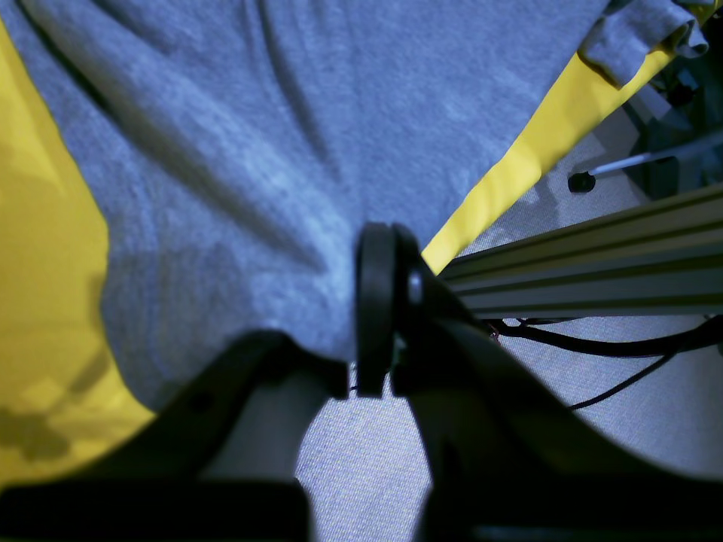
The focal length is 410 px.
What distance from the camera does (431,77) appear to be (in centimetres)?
26.8

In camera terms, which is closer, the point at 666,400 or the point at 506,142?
the point at 506,142

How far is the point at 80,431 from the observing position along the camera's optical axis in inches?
7.24

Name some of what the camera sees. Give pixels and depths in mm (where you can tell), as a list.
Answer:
- grey t-shirt (236,135)
- aluminium rail (628,255): 270 mm

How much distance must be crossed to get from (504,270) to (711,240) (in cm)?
15.6

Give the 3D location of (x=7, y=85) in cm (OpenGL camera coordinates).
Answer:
(-16.3, 8.5, -18.7)

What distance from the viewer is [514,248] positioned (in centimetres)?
37.5

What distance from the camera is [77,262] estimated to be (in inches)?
7.44

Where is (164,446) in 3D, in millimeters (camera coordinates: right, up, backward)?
(-27, -25, -57)

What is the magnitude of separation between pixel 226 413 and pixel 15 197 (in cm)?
19.0

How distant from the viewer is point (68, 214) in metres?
0.190

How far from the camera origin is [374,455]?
0.986 metres

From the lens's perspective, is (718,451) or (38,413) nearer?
(38,413)

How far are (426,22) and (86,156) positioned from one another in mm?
220

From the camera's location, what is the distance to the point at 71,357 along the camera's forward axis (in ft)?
0.608

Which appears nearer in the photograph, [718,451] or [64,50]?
[64,50]

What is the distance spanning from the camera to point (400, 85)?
0.845 ft

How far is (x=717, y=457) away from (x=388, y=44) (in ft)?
6.249
